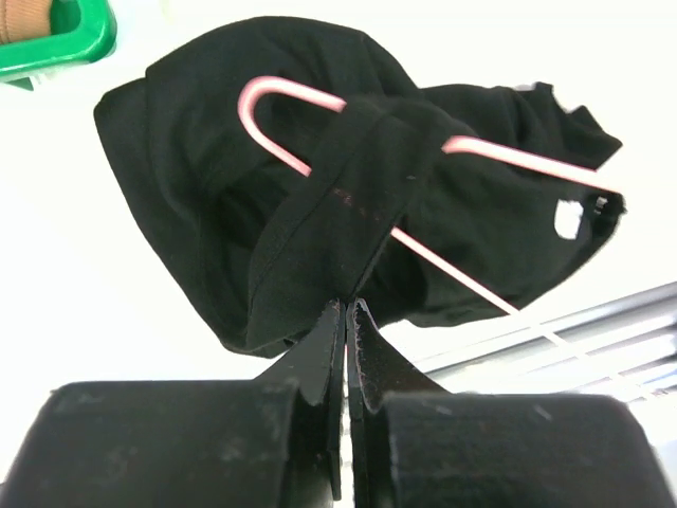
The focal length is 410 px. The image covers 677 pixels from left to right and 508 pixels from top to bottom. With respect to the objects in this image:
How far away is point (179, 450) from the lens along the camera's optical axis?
0.03 metres

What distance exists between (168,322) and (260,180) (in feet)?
0.41

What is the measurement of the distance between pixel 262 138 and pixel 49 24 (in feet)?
0.43

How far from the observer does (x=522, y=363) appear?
13.45 inches

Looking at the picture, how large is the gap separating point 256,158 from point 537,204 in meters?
0.16

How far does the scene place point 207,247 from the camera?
0.22m

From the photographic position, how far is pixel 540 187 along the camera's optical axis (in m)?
0.24

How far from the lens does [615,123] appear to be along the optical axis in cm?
30.6

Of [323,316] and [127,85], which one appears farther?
[127,85]

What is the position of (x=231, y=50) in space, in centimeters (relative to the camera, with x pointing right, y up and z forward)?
(-5.7, 10.3, 20.7)

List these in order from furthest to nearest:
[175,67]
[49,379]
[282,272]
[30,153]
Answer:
1. [49,379]
2. [30,153]
3. [175,67]
4. [282,272]

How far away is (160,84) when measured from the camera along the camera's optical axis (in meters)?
0.20

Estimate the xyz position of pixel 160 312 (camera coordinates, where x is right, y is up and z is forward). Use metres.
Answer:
(-0.123, -0.039, 0.276)

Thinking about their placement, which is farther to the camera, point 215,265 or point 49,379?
point 49,379

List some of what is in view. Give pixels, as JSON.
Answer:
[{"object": "hanger", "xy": [280, 84]}]

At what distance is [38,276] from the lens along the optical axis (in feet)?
0.84

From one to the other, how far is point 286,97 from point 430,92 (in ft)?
0.30

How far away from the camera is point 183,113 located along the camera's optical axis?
0.21m
